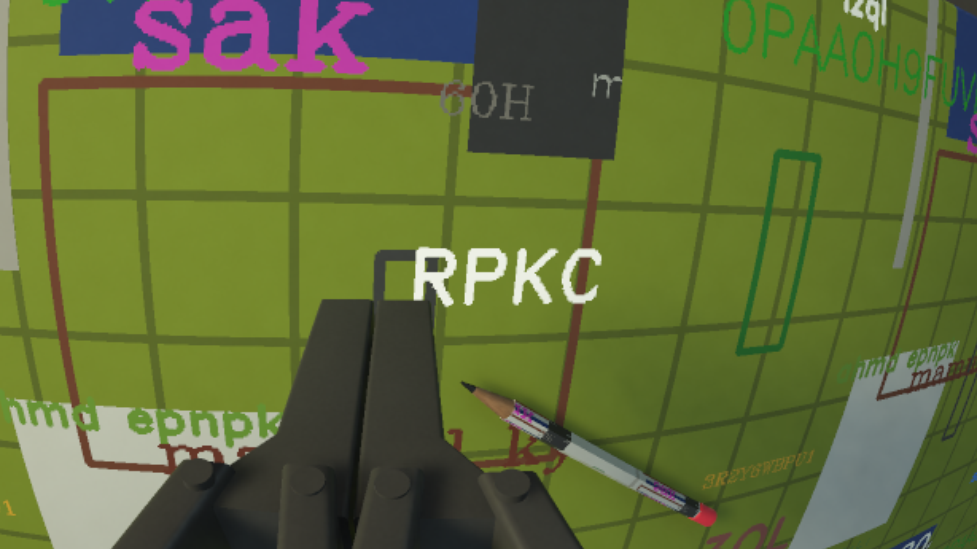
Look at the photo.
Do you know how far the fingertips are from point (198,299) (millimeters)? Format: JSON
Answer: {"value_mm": 68}
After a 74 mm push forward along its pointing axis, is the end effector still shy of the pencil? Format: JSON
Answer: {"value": false}
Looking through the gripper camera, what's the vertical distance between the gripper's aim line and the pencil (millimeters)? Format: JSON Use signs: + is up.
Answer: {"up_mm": -85}
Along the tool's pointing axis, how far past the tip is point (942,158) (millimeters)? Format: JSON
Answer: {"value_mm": 96}
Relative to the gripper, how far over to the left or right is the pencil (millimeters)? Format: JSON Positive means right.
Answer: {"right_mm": 61}
